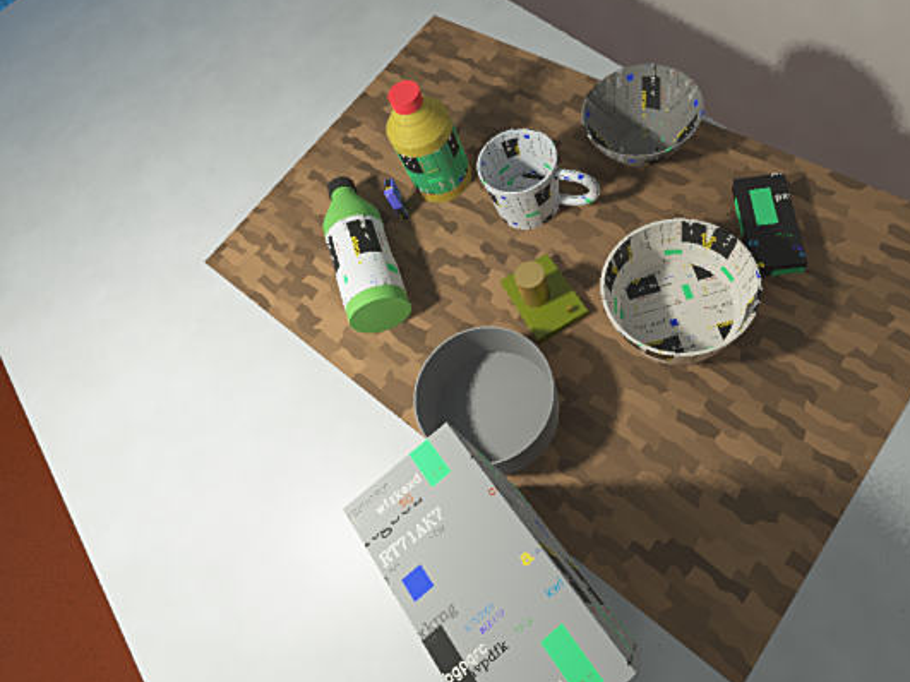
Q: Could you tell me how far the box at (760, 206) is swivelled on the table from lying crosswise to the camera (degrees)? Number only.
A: 89
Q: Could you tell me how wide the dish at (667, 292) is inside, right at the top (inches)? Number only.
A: 5
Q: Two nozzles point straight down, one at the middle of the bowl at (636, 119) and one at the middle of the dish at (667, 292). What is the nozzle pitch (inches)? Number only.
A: 7
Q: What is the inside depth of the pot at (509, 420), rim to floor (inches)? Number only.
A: 2
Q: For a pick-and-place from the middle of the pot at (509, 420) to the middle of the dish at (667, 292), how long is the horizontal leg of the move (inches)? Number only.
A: 7
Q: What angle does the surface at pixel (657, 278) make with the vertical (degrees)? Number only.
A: 90
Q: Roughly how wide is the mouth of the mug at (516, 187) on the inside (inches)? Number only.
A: 3
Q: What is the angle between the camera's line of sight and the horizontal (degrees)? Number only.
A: 63
